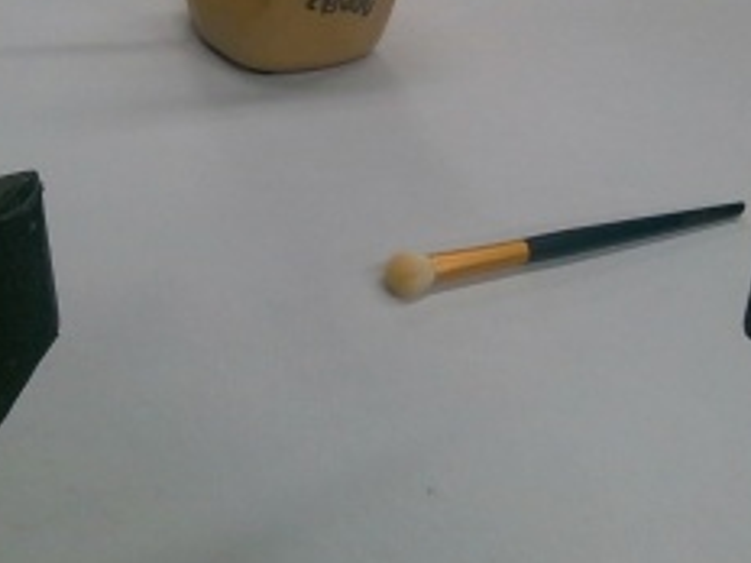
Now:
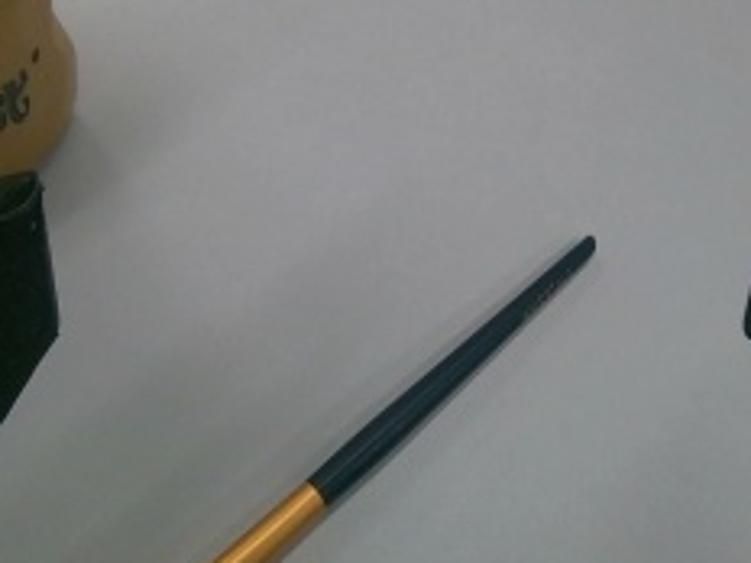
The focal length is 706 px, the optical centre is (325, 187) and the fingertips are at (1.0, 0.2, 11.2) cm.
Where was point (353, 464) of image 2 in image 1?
[553, 243]
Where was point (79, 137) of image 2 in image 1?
[376, 60]
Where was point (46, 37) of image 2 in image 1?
out of view
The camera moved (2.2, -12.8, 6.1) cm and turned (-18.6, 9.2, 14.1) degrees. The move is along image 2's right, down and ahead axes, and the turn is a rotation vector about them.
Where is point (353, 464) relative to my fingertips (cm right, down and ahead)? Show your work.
In image 1: (553, 243)
Lens distortion: small
Without the rotation = (553, 243) rotated by (18.6, -9.2, -14.1) degrees = (418, -30)
Parallax in y = -30 − 464 = -494 px
Pixels from centre = -30 − 187 = -217 px
Depth = (focal length × move down − pixels from centre × move ahead) / parallax = (706 × (-12.8) − (-217) × 6.1) / (-494) = (-9036.8 − (-1323.7)) / (-494) = -7713.1 / (-494) = 15.6 cm
Right of the camera = (x − centre x) × depth / focal length = (353 − 325) × 15.6 / 706 = 0.6 cm
Down from the camera = (y − centre y) × depth / focal length = (464 − 187) × 15.6 / 706 = 6.1 cm
Offset = (right, down, depth) − fingertips = (0.6, 6.1, 15.6) − (1.0, 0.2, 11.2) = (-0.4, 5.9, 4.4) cm
Between the fingers? no
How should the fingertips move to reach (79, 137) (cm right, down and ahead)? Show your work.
In image 1: (376, 60)
Lens distortion: small
Without the rotation = (376, 60) rotated by (18.6, -9.2, -14.1) degrees = (194, -196)
Parallax in y = -196 − 137 = -333 px
Pixels from centre = -196 − 187 = -383 px
Depth = (focal length × move down − pixels from centre × move ahead) / parallax = (706 × (-12.8) − (-383) × 6.1) / (-333) = (-9036.8 − (-2336.3)) / (-333) = -6700.5 / (-333) = 20.1 cm
Right of the camera = (x − centre x) × depth / focal length = (79 − 325) × 20.1 / 706 = -7.0 cm
Down from the camera = (y − centre y) × depth / focal length = (137 − 187) × 20.1 / 706 = -1.4 cm
Offset = (right, down, depth) − fingertips = (-7.0, -1.4, 20.1) − (1.0, 0.2, 11.2) = (-8.0, -1.6, 8.9) cm
Between the fingers? no
